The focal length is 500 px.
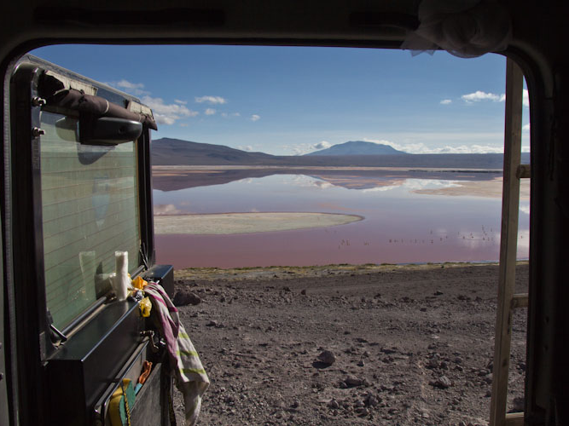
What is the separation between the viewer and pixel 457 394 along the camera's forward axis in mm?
3621

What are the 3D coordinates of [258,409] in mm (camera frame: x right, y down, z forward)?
(-181, 1392, 3512)

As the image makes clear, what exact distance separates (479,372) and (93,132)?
338cm

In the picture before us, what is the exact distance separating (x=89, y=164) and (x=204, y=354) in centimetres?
265

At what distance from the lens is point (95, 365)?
1849 mm

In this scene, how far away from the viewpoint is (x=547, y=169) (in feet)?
6.39

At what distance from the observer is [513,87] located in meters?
2.60

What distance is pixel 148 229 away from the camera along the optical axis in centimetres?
315

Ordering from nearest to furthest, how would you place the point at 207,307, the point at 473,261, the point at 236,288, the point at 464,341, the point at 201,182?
1. the point at 464,341
2. the point at 207,307
3. the point at 236,288
4. the point at 473,261
5. the point at 201,182

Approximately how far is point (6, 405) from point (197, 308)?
414cm

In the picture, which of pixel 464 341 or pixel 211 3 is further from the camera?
pixel 464 341

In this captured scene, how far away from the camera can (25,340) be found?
1650 millimetres

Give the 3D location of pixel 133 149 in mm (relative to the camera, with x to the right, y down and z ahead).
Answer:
(-894, -376, 2946)

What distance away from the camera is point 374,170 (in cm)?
6508

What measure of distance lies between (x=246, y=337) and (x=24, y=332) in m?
3.32

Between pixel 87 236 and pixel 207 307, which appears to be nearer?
pixel 87 236

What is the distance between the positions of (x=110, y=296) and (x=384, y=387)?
2.25m

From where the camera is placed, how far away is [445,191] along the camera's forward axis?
31388mm

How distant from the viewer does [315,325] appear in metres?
5.17

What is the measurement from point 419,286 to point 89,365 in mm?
5769

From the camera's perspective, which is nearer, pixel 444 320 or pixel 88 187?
pixel 88 187

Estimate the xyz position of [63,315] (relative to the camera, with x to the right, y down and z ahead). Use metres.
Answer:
(-0.87, 0.41, 1.97)

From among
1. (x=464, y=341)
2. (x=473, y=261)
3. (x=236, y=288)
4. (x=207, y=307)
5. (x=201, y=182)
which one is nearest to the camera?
(x=464, y=341)
